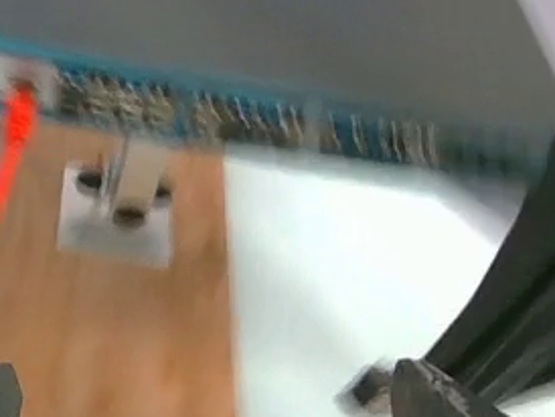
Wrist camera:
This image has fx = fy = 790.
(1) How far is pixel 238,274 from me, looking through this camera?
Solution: 28.3 inches
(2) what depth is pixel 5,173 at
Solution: 13.8 inches
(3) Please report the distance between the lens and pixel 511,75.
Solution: 18.3 inches
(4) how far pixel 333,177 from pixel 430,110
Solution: 17.5 inches
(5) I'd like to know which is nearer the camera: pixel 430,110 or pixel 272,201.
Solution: Pixel 430,110
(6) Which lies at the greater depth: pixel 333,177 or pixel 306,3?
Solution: Pixel 333,177
